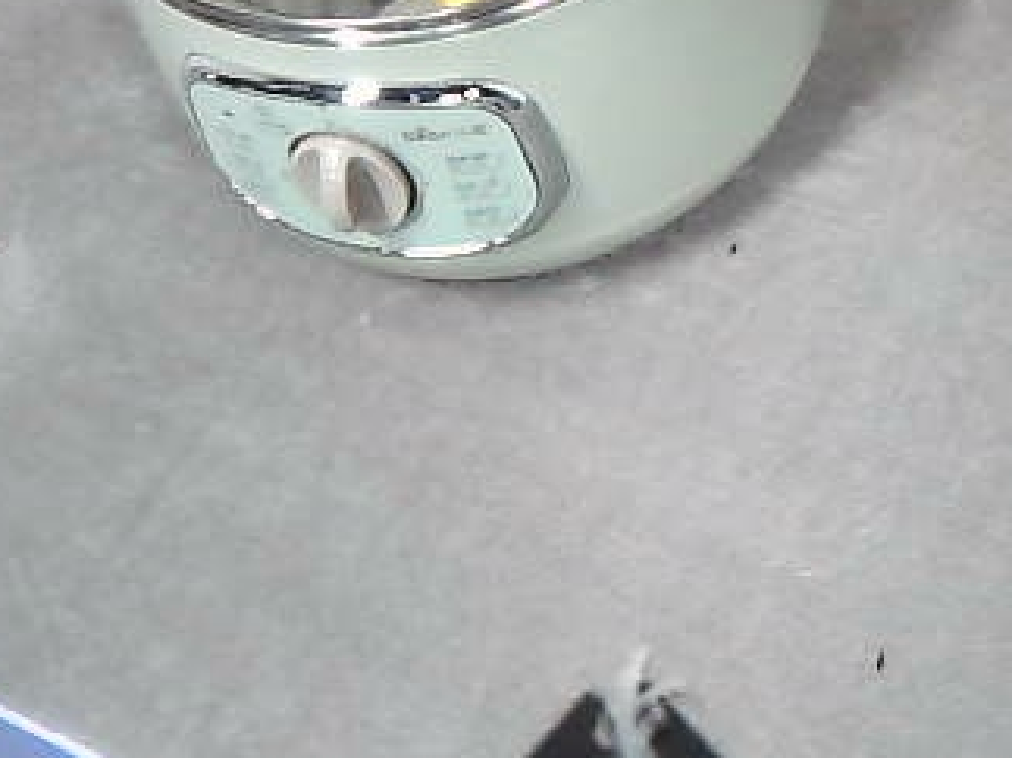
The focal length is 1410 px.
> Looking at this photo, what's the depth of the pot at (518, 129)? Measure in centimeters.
Roughly 42.6 centimeters.
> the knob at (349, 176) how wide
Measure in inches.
Roughly 1.6 inches.
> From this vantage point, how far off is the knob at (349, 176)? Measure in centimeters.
Roughly 43.5 centimeters.
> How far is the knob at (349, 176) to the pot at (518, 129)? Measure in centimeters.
Roughly 5.5 centimeters.
